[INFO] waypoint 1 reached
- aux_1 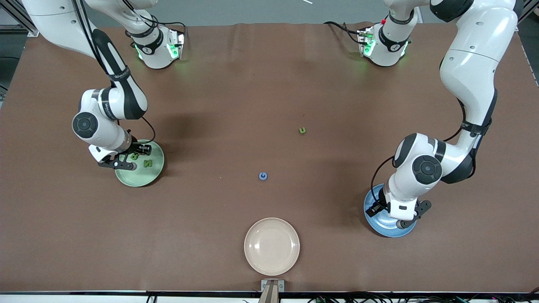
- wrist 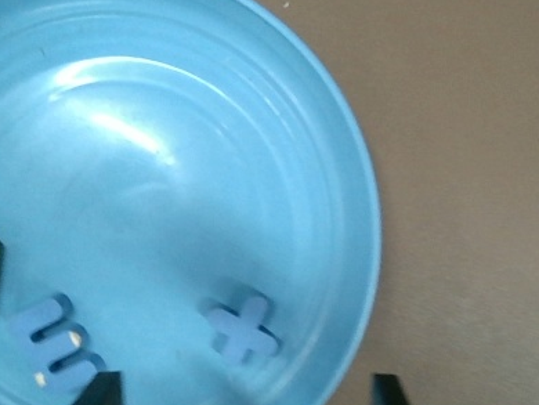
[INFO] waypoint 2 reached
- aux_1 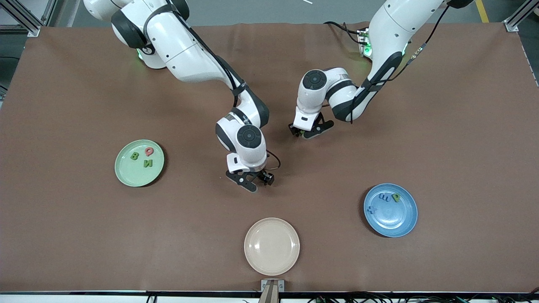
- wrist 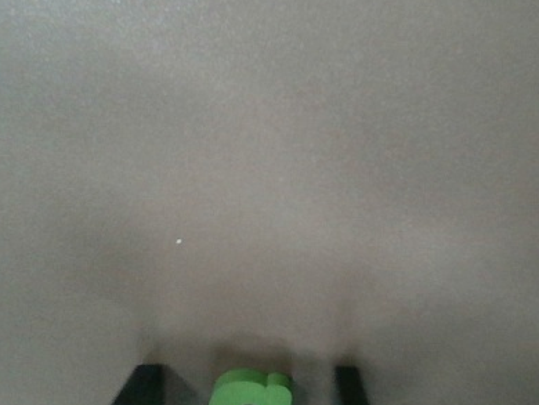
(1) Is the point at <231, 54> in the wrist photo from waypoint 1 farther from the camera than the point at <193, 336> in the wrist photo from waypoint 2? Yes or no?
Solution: Yes.
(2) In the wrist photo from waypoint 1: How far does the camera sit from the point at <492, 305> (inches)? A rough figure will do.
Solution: 9 inches.
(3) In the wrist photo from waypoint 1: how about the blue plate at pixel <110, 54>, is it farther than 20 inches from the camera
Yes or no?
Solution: No.
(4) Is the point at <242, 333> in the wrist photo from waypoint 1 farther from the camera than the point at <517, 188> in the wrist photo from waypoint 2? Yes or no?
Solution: Yes.
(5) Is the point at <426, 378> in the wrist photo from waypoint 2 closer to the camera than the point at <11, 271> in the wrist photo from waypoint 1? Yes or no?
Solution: Yes.
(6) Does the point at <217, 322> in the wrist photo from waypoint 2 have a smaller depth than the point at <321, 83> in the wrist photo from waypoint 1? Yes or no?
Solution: Yes.
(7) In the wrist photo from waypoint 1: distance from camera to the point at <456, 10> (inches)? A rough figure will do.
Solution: 9 inches.
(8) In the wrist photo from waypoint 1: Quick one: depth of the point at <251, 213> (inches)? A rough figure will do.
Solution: 8 inches.
